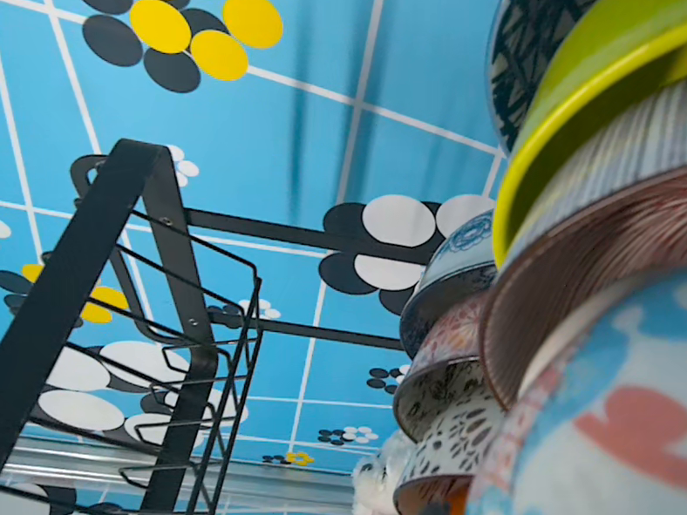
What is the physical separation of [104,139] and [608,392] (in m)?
0.417

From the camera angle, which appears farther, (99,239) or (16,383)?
(99,239)

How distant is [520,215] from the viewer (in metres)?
0.110

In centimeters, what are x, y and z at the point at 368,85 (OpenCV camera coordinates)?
(1.8, -9.9, 35.3)

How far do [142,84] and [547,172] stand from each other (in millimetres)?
336

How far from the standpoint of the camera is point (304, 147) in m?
0.401

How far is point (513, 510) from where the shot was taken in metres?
0.072

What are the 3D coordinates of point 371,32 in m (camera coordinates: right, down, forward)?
(0.018, -0.120, 0.324)

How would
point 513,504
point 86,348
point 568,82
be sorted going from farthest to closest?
point 86,348 > point 568,82 > point 513,504

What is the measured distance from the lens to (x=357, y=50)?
13.17 inches

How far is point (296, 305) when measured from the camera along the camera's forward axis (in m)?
0.549

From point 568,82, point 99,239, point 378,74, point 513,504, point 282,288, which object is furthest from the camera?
point 282,288

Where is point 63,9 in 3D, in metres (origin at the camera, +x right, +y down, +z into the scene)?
(-0.155, -0.133, 0.354)

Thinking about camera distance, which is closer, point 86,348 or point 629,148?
point 629,148

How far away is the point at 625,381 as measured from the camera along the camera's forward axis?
0.070 m

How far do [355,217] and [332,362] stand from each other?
0.700 feet

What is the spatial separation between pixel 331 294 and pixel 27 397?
1.124 feet

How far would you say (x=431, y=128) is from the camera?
1.207 feet

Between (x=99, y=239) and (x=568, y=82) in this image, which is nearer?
(x=568, y=82)

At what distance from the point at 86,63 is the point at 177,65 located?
56mm

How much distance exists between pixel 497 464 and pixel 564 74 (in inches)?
2.49

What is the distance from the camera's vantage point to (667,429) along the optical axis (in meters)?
0.063

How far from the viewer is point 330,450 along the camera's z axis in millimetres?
790
